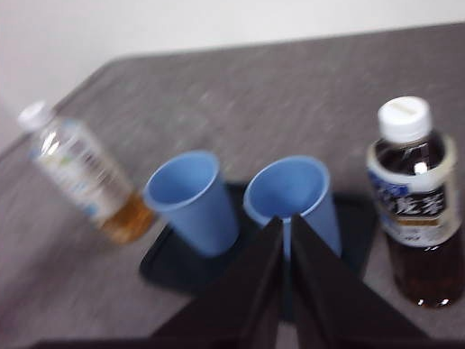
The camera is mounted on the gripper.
Flicking between left and right images of a stereo camera here, which would appear to jump more: the blue cup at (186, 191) or the bottle at (413, 159)?
Answer: The bottle.
If this image were displayed mirrored, would the bottle at (413, 159) show up on the left or right half?
Answer: Left.
Suppose the blue cup is moved to where the bottle at (413, 159) now sits. Which way does it go in the image, right or left?
Answer: Right.
If the gripper always grabs whichever remaining object is closest to the camera, would it grab the bottle at (413, 159) earlier than the blue cup?
Answer: Yes.
